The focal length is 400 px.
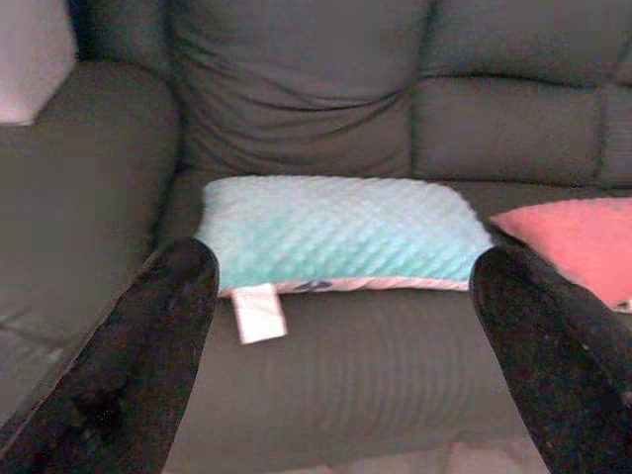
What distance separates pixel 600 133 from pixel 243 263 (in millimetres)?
990

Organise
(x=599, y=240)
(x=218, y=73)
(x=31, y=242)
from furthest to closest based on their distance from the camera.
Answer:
1. (x=218, y=73)
2. (x=599, y=240)
3. (x=31, y=242)

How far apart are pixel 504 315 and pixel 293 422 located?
17.34 inches

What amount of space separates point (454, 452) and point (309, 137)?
71.0 centimetres

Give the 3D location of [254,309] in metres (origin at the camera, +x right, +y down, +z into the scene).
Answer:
(-0.070, 0.083, 0.463)

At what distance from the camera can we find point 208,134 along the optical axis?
0.782 metres

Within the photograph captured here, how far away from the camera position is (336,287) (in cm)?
52.7

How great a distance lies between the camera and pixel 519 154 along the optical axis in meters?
0.946

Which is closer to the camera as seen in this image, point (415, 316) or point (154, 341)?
point (154, 341)

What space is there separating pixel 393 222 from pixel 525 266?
47.9 centimetres

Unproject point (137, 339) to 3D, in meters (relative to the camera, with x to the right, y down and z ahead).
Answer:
(-0.028, 0.016, 0.063)

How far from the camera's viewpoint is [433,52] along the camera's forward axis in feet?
2.894

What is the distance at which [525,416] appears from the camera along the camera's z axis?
0.254 feet

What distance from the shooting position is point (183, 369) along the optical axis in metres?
0.077

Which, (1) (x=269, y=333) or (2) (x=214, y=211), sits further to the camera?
(2) (x=214, y=211)

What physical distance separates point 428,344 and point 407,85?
61.3 centimetres

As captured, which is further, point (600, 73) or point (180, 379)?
point (600, 73)

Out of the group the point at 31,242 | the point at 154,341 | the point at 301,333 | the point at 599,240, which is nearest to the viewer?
the point at 154,341

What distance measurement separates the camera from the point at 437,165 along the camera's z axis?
933mm

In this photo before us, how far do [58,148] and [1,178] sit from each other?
0.281 ft

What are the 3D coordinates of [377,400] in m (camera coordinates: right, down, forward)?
(0.075, 0.200, 0.491)

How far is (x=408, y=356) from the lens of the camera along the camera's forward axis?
0.505 metres

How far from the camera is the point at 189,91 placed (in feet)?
2.564
